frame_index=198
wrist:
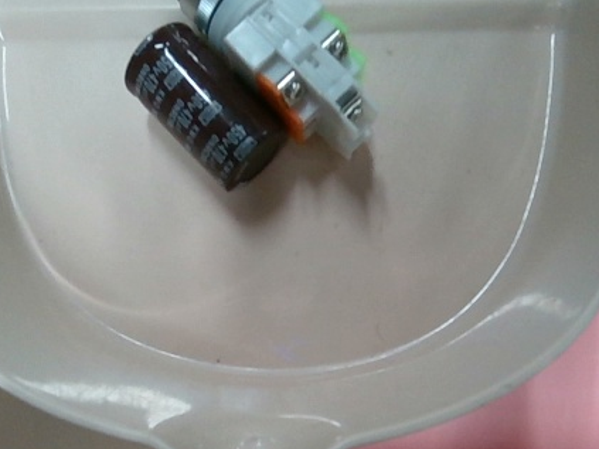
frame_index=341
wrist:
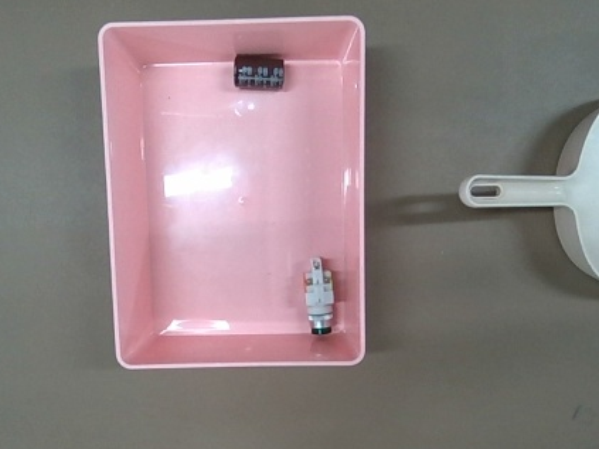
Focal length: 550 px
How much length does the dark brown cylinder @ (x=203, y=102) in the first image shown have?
approx. 6.0 cm
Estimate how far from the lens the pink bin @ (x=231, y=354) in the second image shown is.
approx. 55.5 cm
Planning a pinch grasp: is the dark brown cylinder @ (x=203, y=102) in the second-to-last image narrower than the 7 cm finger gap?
yep
